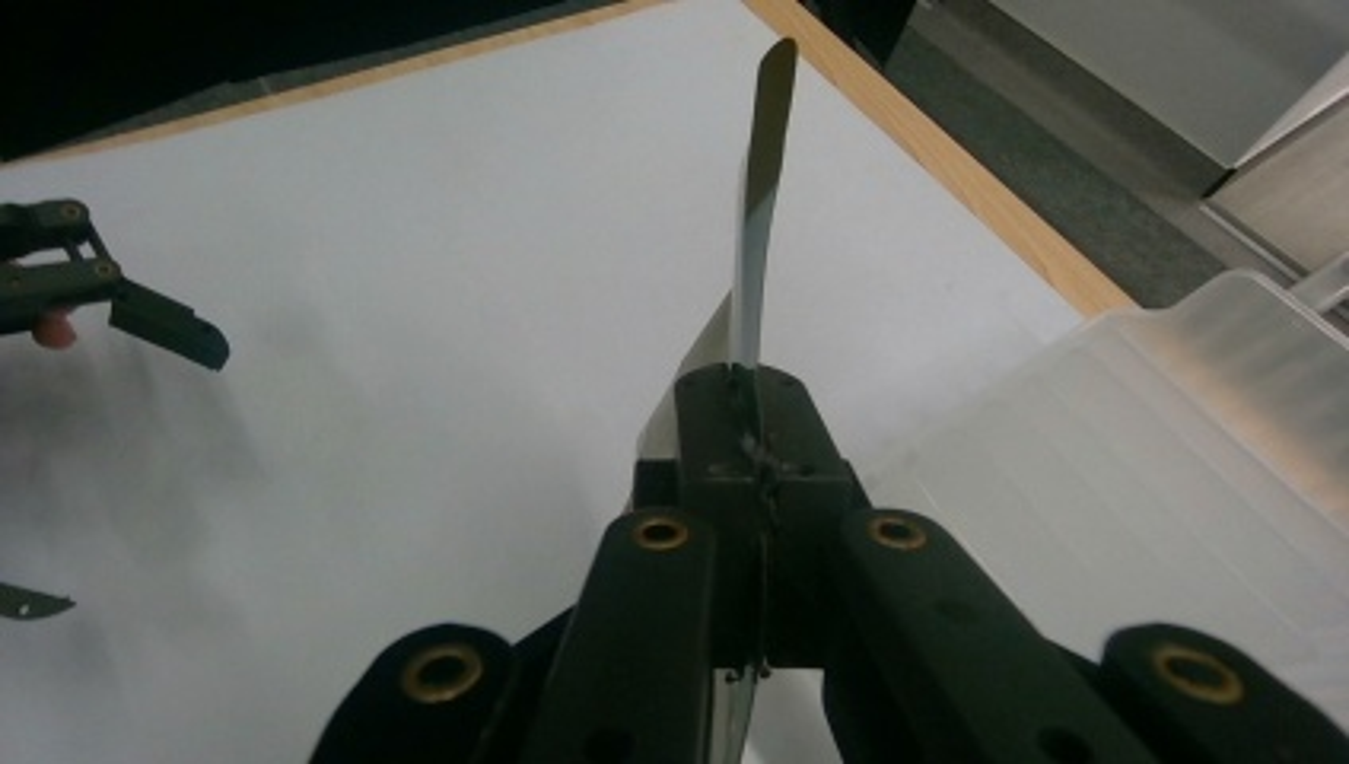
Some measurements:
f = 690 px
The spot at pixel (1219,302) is 6.4 centimetres above the work surface.
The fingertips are 18.6 centimetres off the work surface.
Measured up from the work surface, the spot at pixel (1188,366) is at 2.2 centimetres.
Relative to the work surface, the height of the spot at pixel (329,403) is 0.0 centimetres.
